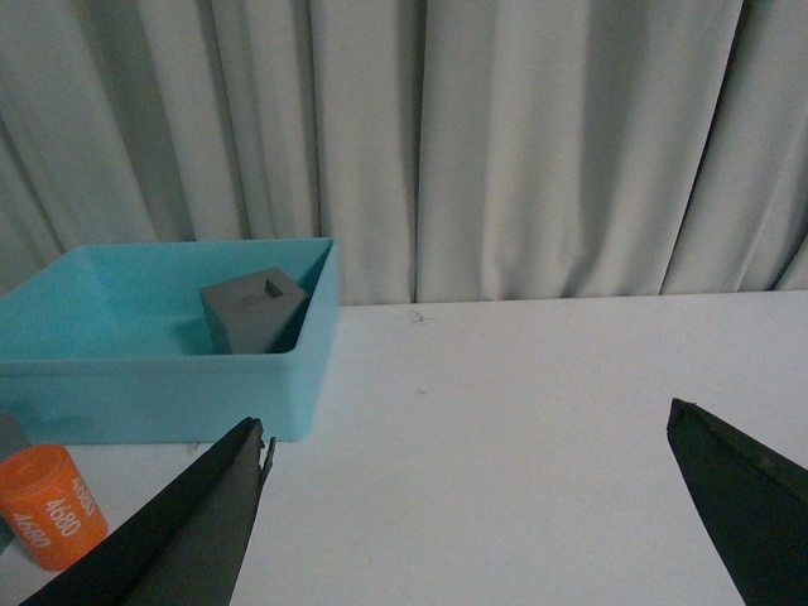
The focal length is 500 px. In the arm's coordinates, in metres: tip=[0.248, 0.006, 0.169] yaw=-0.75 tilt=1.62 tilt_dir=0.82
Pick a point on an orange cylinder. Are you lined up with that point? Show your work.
Orange cylinder: pixel (48, 505)
Where the gripper would land, going straight down: below the picture
Error right in the picture ≈ -0.250 m
Error up in the picture ≈ 0.150 m
Picture right, in the arm's axes = (cos(yaw), sin(yaw)) = (cos(-0.75), sin(-0.75)) = (0.732, -0.682)
Picture up, in the arm's axes = (-sin(yaw), cos(yaw)) = (0.682, 0.732)
Move = error right × picture right + error up × picture up = -0.250 × (0.732, -0.682) + 0.150 × (0.682, 0.732) = (-0.081, 0.280) m
Target = tip + move = (0.248, 0.006) + (-0.081, 0.280) = (0.167, 0.286) m
Length of the move = √((-0.081)² + 0.280²) = 0.291 m
Lined up (within 0.02 m)? 0.291 ≥ 0.02, so no
